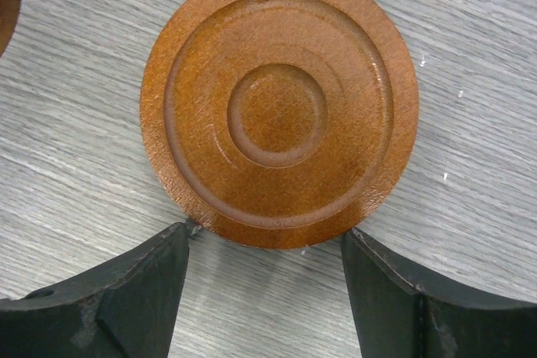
Question: What is the remaining forward travel for the fingers to reach the brown coaster at 280,89, in cm? A rough figure will do. Leave out the unit.
Answer: 4

